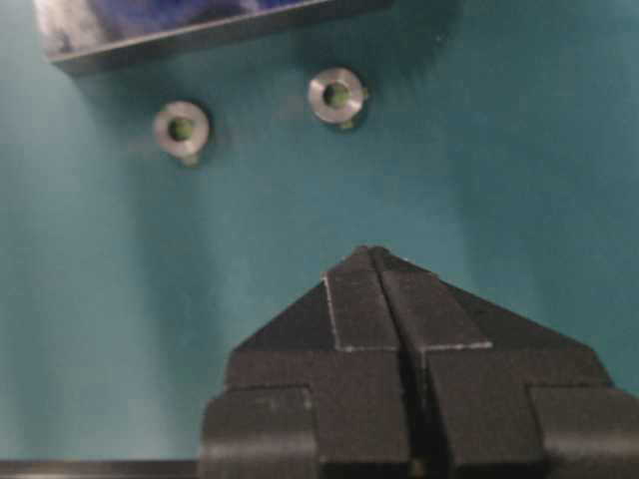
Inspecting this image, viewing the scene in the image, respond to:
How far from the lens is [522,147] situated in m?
0.284

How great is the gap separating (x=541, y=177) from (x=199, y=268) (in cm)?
15.6

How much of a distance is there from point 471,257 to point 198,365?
0.424ft

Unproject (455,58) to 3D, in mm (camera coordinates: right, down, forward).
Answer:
(62, -84, 286)

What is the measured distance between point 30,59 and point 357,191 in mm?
159

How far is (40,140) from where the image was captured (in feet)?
0.952

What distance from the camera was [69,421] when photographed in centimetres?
28.7

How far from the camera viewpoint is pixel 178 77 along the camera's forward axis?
28.9 cm

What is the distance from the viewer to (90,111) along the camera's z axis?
0.290 m

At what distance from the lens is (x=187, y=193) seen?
28.8 centimetres

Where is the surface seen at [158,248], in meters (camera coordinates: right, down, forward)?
(-0.070, 0.000, 0.288)

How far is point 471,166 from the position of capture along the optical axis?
28.4 cm

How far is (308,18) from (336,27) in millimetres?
14

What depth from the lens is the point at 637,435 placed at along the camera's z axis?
0.241ft

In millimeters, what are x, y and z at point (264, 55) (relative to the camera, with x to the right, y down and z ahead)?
(-23, -86, 289)

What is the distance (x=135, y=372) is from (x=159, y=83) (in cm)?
12.9

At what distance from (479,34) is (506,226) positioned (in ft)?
0.280

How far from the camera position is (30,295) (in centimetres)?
28.8
